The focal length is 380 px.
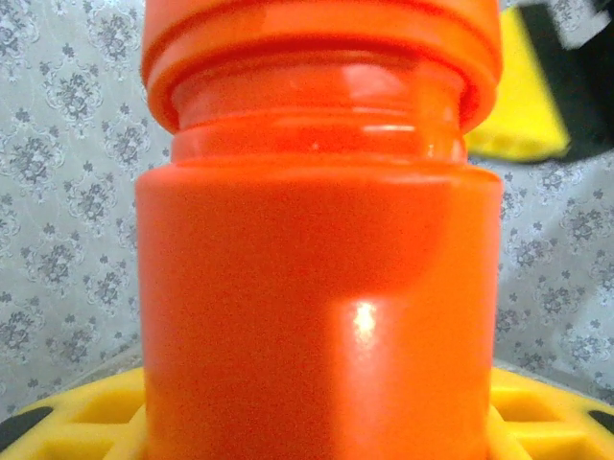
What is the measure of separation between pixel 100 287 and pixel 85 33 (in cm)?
32.0

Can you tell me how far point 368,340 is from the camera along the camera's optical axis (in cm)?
4.6

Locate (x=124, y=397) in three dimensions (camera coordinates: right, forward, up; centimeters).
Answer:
(-3.5, 6.9, -3.1)

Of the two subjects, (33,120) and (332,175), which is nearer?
(332,175)

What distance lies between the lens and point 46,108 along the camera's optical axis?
408 mm

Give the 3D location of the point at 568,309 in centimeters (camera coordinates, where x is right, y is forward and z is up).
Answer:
(40.0, 58.0, -12.2)

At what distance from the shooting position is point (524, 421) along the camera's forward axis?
6.7cm

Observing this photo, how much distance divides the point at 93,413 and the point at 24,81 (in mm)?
451

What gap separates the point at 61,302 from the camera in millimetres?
478

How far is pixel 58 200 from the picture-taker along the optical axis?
0.444 metres

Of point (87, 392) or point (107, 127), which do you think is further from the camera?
point (107, 127)

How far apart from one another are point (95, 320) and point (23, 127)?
271mm

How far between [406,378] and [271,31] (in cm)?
4.5

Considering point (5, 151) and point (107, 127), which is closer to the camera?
point (5, 151)

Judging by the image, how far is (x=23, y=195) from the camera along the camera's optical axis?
0.410 meters

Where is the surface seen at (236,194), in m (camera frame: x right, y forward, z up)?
(-0.009, 0.044, 0.004)

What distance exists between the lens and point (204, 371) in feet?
0.158

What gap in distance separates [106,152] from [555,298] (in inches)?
27.05

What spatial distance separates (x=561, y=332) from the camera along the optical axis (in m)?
0.596

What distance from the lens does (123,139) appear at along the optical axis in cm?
49.3

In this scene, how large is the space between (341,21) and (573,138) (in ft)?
0.443

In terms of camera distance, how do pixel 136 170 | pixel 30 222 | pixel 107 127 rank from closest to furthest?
pixel 30 222
pixel 107 127
pixel 136 170

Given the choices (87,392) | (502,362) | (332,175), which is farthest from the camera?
(502,362)
